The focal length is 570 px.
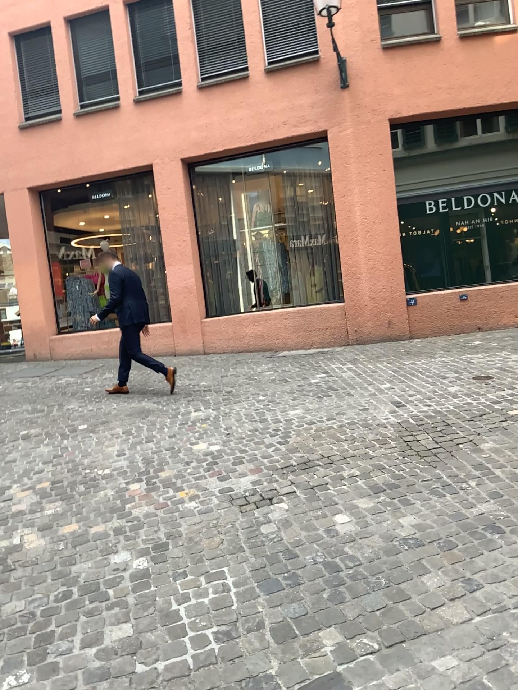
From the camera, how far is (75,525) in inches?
131

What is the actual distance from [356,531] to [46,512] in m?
1.95

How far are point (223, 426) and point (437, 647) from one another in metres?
3.07

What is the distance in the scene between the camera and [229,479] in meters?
3.79

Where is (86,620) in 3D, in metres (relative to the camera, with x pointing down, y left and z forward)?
(1.20, 0.73, 2.42)

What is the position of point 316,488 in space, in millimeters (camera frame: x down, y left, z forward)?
(925, -356, 3506)

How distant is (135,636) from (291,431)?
253 cm

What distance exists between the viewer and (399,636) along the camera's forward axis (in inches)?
84.3

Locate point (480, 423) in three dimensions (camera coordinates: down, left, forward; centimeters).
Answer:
(66, -170, 436)

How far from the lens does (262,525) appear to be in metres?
3.10

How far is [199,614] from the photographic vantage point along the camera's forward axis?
2.38 m

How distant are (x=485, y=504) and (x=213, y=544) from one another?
57.4 inches

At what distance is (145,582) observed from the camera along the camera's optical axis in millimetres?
2662

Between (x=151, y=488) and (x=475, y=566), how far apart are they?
6.86ft

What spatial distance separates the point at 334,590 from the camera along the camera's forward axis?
2.45m

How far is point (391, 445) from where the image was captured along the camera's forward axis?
13.5 ft

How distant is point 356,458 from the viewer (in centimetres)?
392
